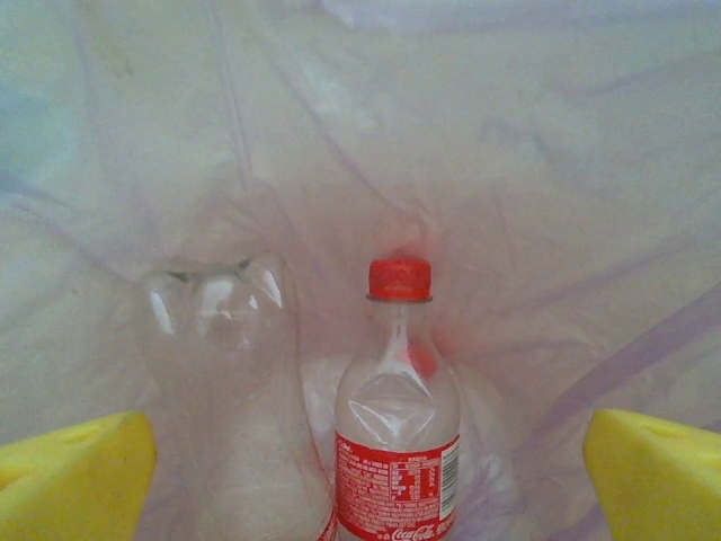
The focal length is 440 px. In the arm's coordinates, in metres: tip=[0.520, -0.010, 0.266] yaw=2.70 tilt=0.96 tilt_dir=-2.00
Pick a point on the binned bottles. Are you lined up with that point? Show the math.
Binned bottles: at (397, 452)
Going straight down, the gripper lands at: (375, 477)
Error right in the image ≈ 0.010 m
Error up in the image ≈ 0.010 m
Image right, in the arm's axes = (cos(yaw), sin(yaw)) = (cos(2.70), sin(2.70)) = (-0.904, 0.427)
Image up, in the arm's axes = (-sin(yaw), cos(yaw)) = (-0.427, -0.904)
Move = error right × image right + error up × image up = 0.010 × (-0.904, 0.427) + 0.010 × (-0.427, -0.904) = (-0.013, -0.005) m
New position = tip + move = (0.520, -0.010) + (-0.013, -0.005) = (0.507, -0.015) m
Length of the move = √((-0.013)² + (-0.005)²) = 0.014 m
Lined up (within 0.02 m)? 0.014 < 0.02, so yes
